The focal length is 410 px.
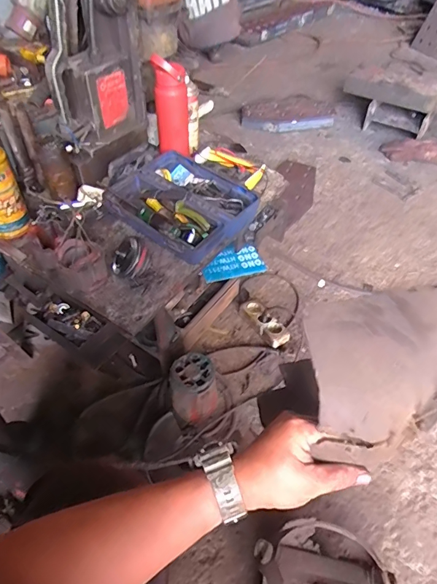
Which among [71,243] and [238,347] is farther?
[238,347]

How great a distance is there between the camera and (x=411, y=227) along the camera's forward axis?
144.8cm

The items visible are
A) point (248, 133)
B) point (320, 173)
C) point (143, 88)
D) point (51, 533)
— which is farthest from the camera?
point (248, 133)

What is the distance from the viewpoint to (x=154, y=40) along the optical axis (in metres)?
1.024

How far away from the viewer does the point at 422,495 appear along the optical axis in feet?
2.812

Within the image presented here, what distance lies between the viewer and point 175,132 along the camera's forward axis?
3.407ft

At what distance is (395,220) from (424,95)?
698 mm

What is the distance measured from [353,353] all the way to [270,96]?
6.578 feet

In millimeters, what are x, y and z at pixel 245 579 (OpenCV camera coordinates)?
(50, 526, 755)

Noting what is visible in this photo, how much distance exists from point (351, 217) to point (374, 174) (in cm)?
30.4

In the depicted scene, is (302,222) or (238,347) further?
(302,222)

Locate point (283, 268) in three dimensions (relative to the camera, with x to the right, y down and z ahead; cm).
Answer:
(20.5, -7.2, 129.1)

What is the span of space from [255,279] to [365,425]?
0.888 meters

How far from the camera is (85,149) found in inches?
39.23

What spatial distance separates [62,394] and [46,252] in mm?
357

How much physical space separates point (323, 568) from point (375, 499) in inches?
7.60

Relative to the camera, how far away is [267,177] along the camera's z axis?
107.6 cm

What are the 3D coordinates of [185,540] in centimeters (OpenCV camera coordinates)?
(-3.0, 22.4, 37.2)

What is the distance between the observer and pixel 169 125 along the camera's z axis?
40.35 inches

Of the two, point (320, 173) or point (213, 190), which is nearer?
point (213, 190)

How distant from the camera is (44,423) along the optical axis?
92.4cm

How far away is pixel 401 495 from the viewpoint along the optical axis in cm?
85.6

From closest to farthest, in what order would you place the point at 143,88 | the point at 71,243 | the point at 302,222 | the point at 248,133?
1. the point at 71,243
2. the point at 143,88
3. the point at 302,222
4. the point at 248,133
